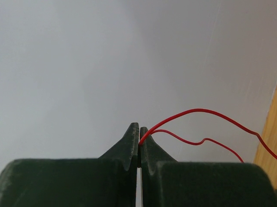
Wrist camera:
| camera-to-surface at (34,20) distance | 44.0 cm |
| the surface at (179,57) depth from viewpoint | 49.5 cm |
| the surface at (121,135) distance from viewpoint | 49.8 cm |
| sensor-to-surface at (49,115) distance | 46.7 cm |
| the surface at (179,22) depth from viewpoint | 48.5 cm |
| camera range to the surface at (256,111) | 53.8 cm |
| the surface at (239,64) depth | 51.7 cm |
